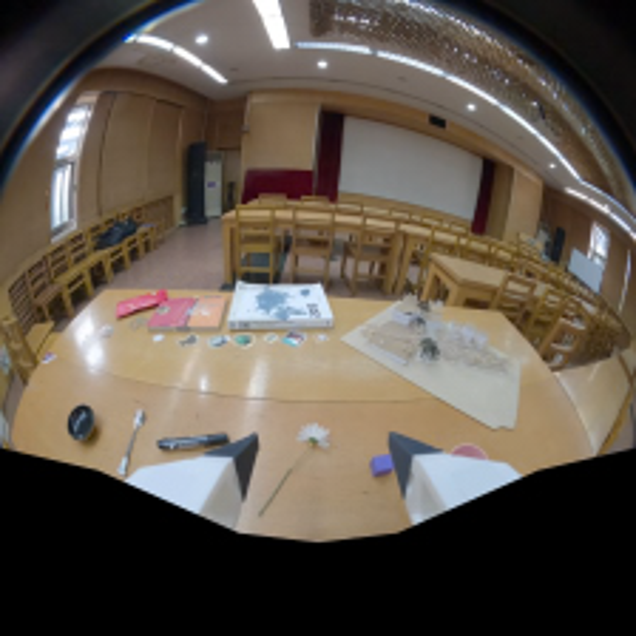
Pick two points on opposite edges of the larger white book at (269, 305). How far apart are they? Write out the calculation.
Physical size: about 28.1 cm
Endpoints: (231, 305), (327, 305)
Size in pixels = 327 - 231 = 96 px
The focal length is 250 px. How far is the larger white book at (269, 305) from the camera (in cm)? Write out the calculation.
Depth = focal length * physical size / size in pixels = 250 * 28.1 / 96 = 73.2 cm
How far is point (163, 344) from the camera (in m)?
0.55
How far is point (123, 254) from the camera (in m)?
2.60
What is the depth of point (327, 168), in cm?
572.0
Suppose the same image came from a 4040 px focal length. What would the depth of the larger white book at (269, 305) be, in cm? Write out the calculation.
Depth = focal length * physical size / size in pixels = 4040 * 28.1 / 96 = 1182.5 cm
